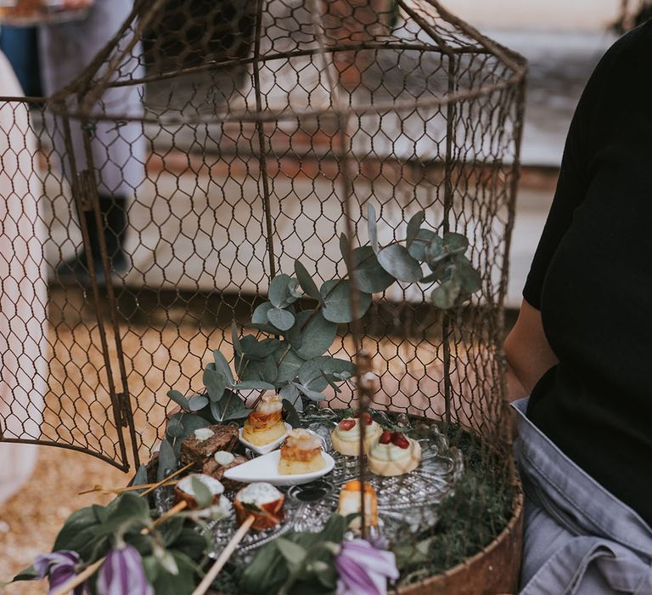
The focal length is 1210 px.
Give an estimate of the overall length of the pastry appetizer at (207, 444).
[A] 124 mm
[B] 58 mm
[C] 85 mm
B

how long the black t-shirt sleeve at (571, 171) is?
[A] 196 mm
[B] 91 mm
[C] 288 mm
[D] 134 mm
C

To grasp the tart with raspberry at (393, 454), what opening width is needed?
[A] 83 mm
[B] 47 mm
B

Do you know how wide the green foliage at (317, 326) is?
[A] 113 mm
[B] 215 mm
A

